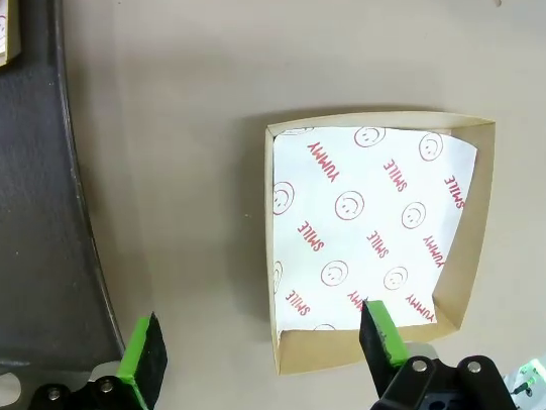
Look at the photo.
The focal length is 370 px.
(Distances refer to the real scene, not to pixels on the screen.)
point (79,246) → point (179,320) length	3 in
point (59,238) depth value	7 in
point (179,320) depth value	8 in
